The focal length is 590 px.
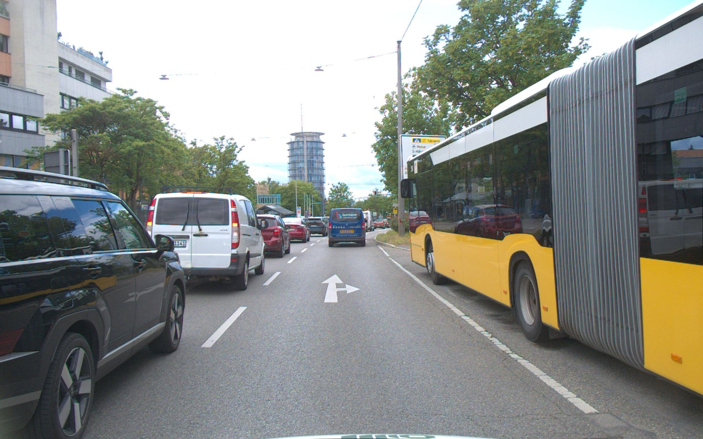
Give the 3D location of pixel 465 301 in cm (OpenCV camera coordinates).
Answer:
(189, 144, 1035)

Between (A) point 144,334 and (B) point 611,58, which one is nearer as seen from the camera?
(A) point 144,334

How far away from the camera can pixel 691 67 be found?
4.04 meters

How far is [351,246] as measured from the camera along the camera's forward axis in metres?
29.6

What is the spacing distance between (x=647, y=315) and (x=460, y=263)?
5969mm

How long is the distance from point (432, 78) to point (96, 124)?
40004mm

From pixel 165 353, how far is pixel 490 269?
4.76m

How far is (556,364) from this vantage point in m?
6.00

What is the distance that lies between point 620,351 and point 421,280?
8.63 metres

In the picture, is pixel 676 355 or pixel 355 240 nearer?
pixel 676 355

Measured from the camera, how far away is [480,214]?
9.44 m

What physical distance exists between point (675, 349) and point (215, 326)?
5.84 metres

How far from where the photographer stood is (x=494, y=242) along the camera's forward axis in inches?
331

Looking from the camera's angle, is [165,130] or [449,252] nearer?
[449,252]

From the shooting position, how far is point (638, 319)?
4.88 m

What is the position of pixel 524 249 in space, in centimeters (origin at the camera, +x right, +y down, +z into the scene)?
(205, 40, 725)

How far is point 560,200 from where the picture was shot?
616cm

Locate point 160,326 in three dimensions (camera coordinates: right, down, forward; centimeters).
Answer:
(-191, 103, 577)

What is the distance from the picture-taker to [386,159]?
36.1m

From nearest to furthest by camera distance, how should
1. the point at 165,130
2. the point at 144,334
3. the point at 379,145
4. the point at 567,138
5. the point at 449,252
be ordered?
the point at 144,334
the point at 567,138
the point at 449,252
the point at 379,145
the point at 165,130

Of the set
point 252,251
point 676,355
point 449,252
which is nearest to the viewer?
point 676,355

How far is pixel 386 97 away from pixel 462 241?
95.1 ft

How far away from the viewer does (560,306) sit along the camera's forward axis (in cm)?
636
